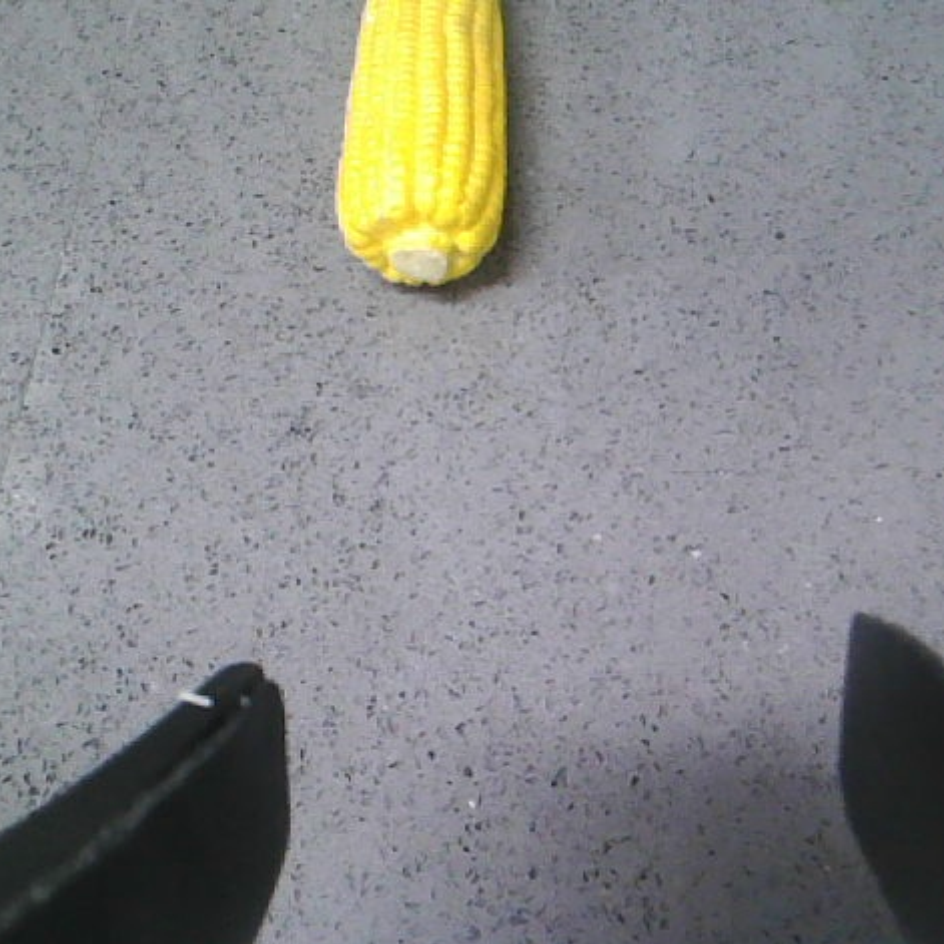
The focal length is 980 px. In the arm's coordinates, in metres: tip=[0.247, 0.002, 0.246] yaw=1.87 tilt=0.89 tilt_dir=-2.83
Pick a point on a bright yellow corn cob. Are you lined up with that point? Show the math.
Bright yellow corn cob: at (425, 155)
Where the gripper would land if lowered vertically: (587, 891)
Error right in the image ≈ -0.041 m
Error up in the image ≈ 0.195 m
Image right, in the arm's axes = (cos(yaw), sin(yaw)) = (cos(1.87), sin(1.87)) = (-0.295, 0.956)
Image up, in the arm's axes = (-sin(yaw), cos(yaw)) = (-0.956, -0.295)
Move = error right × image right + error up × image up = -0.041 × (-0.295, 0.956) + 0.195 × (-0.956, -0.295) = (-0.174, -0.097) m
Target = tip + move = (0.247, 0.002) + (-0.174, -0.097) = (0.073, -0.095) m
Distance to move = √((-0.174)² + (-0.097)²) = 0.199 m
Lined up (within 0.02 m)? 0.199 ≥ 0.02, so no
